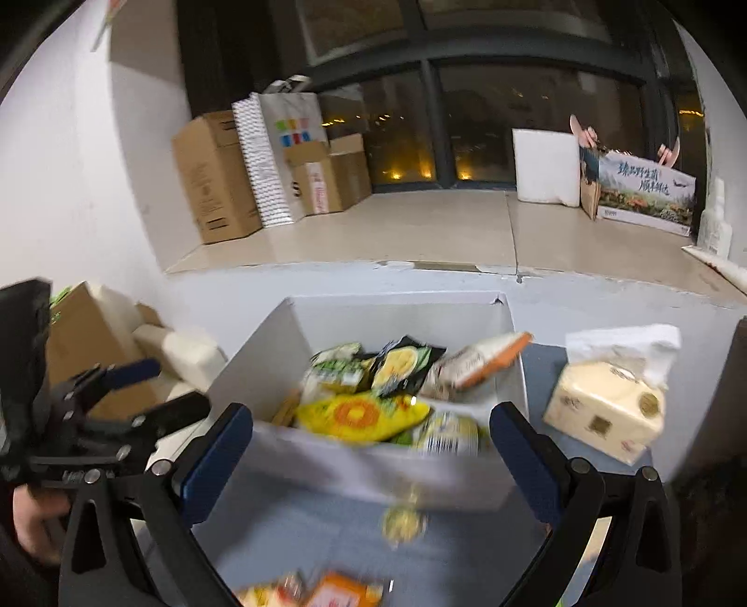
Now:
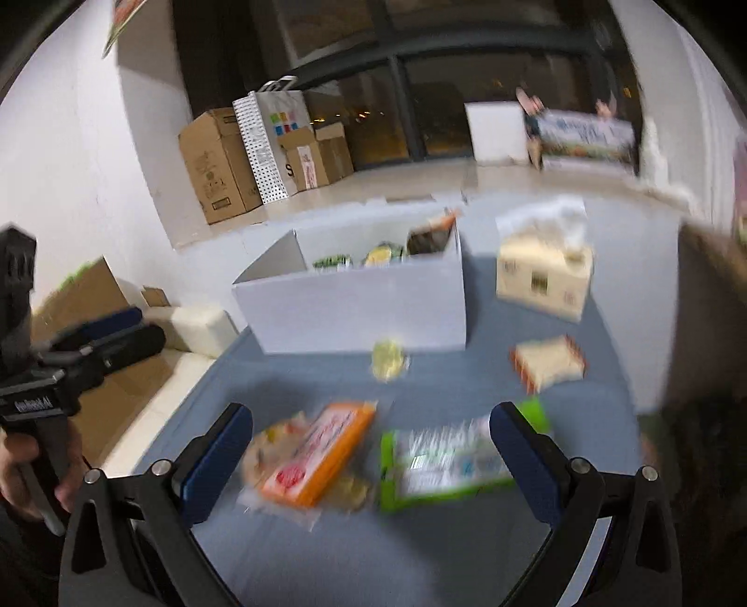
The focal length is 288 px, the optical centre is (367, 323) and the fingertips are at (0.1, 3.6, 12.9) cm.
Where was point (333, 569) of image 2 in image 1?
out of view
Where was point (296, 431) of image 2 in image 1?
[288, 599]
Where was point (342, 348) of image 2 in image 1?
[346, 492]
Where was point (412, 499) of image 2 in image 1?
out of view
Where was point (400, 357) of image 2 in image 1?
[417, 522]
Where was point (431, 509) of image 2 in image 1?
out of view
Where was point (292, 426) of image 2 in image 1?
[284, 591]
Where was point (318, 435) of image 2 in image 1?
out of view
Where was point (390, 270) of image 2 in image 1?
[421, 460]
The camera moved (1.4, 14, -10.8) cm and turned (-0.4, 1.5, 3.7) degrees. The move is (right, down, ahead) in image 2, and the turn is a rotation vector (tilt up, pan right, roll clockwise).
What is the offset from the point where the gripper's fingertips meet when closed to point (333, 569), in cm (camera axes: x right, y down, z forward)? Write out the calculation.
In image 1: out of view, so can't triangulate
Depth ≈ 16.3 cm
Right of the camera ≈ -2.7 cm
Down from the camera ≈ 19.3 cm
From the fingertips = (right, down, depth) − fingertips = (-2.7, 19.3, 16.3) − (0.1, 3.6, 12.9) = (-2.8, 15.7, 3.4) cm
If I closed now, would that point be between the fingertips? no
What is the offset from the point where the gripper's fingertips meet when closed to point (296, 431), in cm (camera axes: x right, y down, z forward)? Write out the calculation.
In image 1: (288, 599)
Lens distortion: too large to triangulate
Depth ≈ 26.7 cm
Right of the camera ≈ -7.1 cm
Down from the camera ≈ 10.8 cm
From the fingertips = (right, down, depth) − fingertips = (-7.1, 10.8, 26.7) − (0.1, 3.6, 12.9) = (-7.2, 7.2, 13.8) cm
If I closed now, would that point be between the fingertips? no
